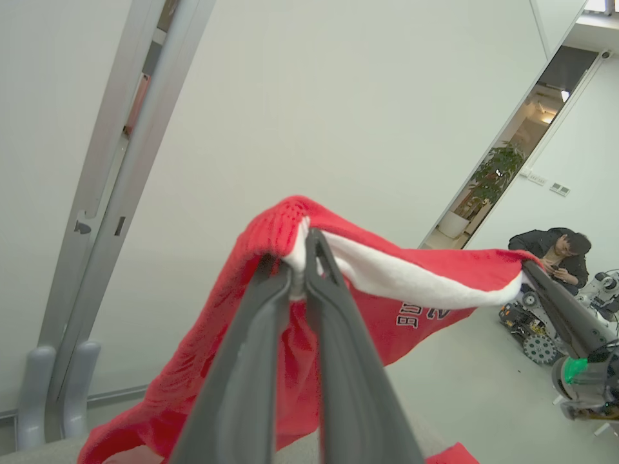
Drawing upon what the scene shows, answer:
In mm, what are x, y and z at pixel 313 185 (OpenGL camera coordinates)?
(9, 100, -663)

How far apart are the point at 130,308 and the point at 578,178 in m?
3.75

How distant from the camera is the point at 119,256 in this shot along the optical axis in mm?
486

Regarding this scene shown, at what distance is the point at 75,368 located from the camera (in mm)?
554

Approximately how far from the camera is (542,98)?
324.2cm

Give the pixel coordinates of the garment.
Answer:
(389, 316)

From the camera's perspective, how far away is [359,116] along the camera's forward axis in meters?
0.63

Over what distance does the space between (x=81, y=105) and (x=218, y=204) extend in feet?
0.82

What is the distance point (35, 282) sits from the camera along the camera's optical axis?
426 millimetres

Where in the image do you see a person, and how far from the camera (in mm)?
(551,247), 2734 mm

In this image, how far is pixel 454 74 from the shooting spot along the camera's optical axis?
723 mm

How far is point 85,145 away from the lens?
369mm

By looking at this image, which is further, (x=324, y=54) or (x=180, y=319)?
(x=180, y=319)

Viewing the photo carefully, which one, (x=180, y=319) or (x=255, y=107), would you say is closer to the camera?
(x=255, y=107)

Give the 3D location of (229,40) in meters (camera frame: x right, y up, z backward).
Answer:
(-0.107, 0.261, -0.406)

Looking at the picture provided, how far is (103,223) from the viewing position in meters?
0.44

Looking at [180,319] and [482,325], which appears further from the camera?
[482,325]

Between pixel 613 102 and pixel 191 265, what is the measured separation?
383.9 cm

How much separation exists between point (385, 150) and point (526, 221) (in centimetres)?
319.9
